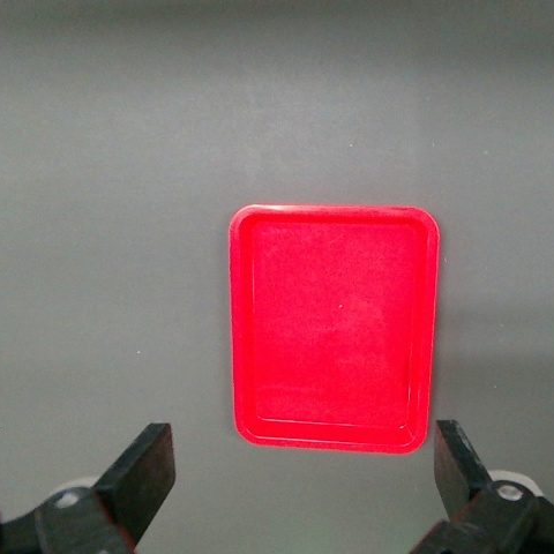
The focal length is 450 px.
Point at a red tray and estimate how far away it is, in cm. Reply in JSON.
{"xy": [334, 283], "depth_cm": 59.8}
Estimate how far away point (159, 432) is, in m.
0.14
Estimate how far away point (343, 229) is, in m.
0.58
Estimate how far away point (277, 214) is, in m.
0.57
